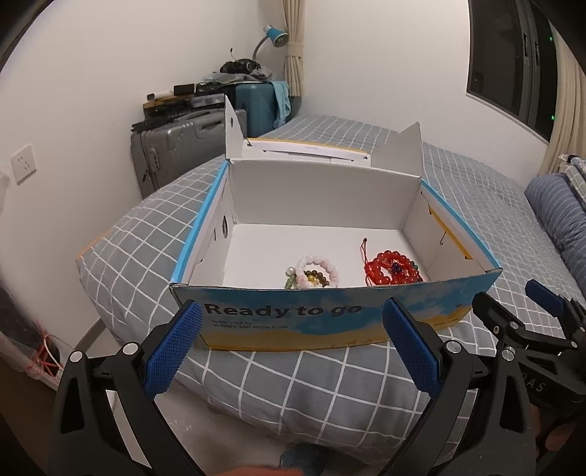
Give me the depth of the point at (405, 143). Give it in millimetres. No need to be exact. Roughly 390 millimeters
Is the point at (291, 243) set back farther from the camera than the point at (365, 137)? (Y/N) N
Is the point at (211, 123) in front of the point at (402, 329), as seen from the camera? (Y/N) N
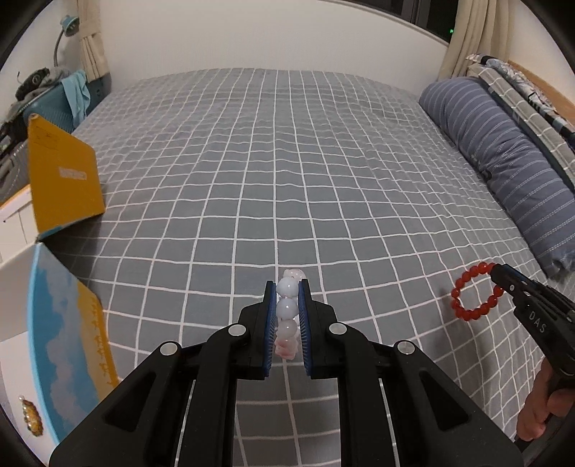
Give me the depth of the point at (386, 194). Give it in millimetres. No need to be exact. Roughly 363 millimeters
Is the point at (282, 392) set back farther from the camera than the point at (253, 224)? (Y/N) N
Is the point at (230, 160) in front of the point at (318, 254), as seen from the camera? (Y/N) N
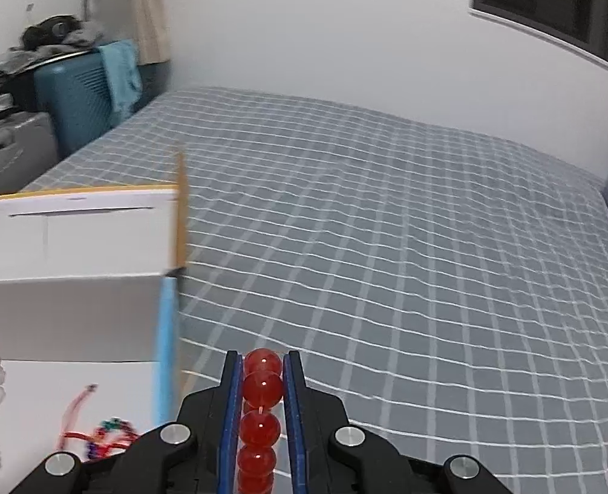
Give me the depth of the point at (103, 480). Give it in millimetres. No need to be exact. Roughly 57 millimeters
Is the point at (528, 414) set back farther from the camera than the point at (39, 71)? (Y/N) N
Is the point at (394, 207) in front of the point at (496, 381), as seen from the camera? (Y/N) N
